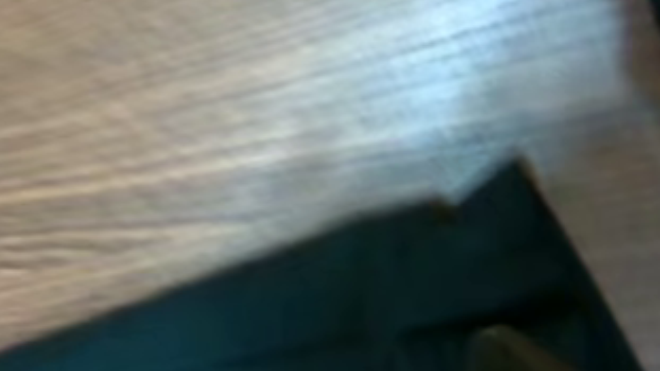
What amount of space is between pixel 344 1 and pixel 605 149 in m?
0.069

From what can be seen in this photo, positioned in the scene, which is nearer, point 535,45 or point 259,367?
point 535,45

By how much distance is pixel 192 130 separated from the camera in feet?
0.617

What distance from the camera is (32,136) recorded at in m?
0.202

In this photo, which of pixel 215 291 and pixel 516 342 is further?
pixel 215 291

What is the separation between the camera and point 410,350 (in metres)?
0.177

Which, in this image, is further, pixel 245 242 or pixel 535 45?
pixel 245 242

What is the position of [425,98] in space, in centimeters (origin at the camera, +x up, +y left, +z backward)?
(2.1, -2.2, -17.1)

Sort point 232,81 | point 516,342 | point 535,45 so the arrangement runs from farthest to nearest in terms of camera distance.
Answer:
point 232,81, point 535,45, point 516,342

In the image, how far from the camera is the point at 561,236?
0.166 meters

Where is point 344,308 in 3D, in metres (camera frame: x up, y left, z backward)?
(-0.031, -0.003, -0.181)

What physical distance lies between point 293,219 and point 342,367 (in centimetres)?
3.9

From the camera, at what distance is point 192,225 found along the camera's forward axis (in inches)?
7.52

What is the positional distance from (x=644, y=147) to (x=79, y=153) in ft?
0.482

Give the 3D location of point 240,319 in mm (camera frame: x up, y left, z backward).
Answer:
(-36, 25, -188)

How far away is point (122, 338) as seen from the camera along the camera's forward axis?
0.200 m

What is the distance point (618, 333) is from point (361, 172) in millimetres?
66

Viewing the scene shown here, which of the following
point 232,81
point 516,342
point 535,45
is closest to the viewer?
point 516,342

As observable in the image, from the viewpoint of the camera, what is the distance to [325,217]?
0.594 feet

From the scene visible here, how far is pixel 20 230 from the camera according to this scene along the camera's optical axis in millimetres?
207

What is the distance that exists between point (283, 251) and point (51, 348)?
83mm

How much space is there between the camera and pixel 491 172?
16.9 cm

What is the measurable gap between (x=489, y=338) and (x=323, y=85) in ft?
0.312
